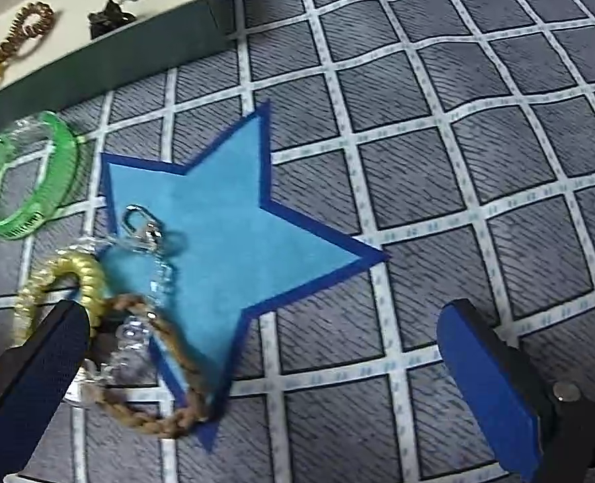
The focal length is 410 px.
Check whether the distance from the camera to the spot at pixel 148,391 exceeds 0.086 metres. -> yes
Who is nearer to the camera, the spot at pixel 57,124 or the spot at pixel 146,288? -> the spot at pixel 146,288
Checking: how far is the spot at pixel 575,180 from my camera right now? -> ~0.13 metres
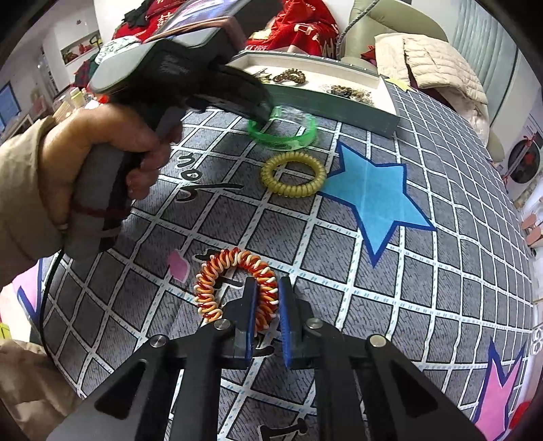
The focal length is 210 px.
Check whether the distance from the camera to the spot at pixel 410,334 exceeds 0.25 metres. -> no
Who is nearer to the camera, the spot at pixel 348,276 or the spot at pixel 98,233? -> the spot at pixel 98,233
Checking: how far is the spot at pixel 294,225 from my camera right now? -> ~0.15 metres
